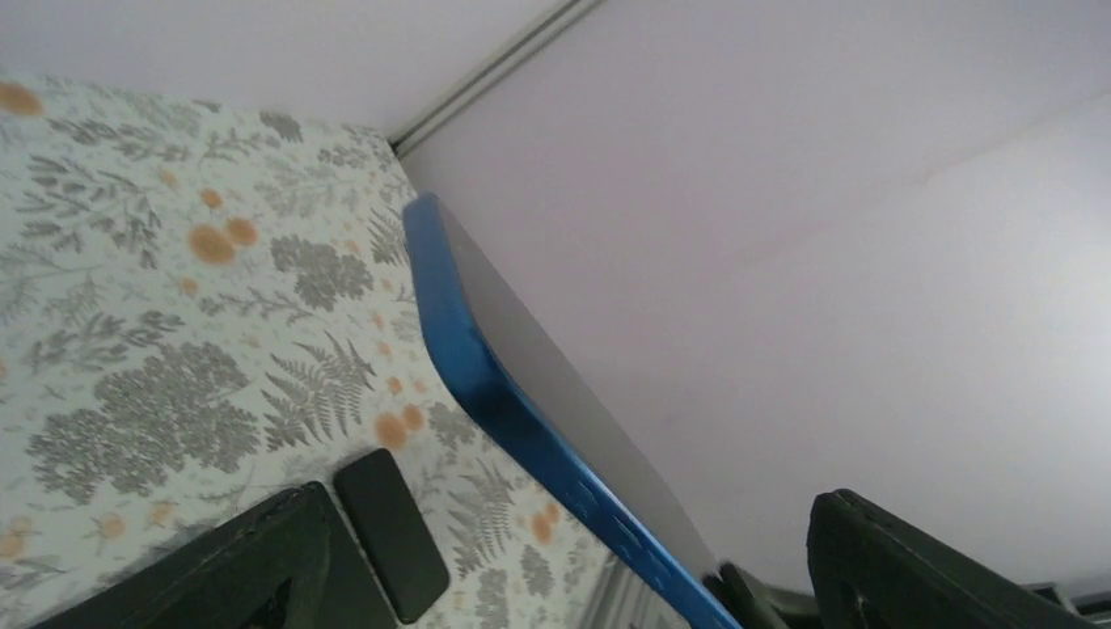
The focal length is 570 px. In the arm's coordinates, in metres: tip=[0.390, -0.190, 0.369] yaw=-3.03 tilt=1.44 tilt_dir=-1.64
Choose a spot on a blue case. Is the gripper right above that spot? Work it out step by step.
Blue case: pixel (495, 402)
Spot straight below the gripper: (568, 518)
Gap right in the image ≈ -0.028 m
Gap up in the image ≈ -0.001 m
Image right, in the arm's axes = (cos(yaw), sin(yaw)) = (cos(-3.03), sin(-3.03)) = (-0.994, -0.111)
Image up, in the arm's axes = (-sin(yaw), cos(yaw)) = (0.111, -0.994)
Move = gap right × image right + gap up × image up = -0.028 × (-0.994, -0.111) + (-0.001) × (0.111, -0.994) = (0.028, 0.004) m
Goal = tip + move = (0.390, -0.190) + (0.028, 0.004) = (0.418, -0.186) m
Length of the move = √(0.028² + 0.004²) = 0.028 m
Lined up (within 0.02 m)? 0.028 ≥ 0.02, so no
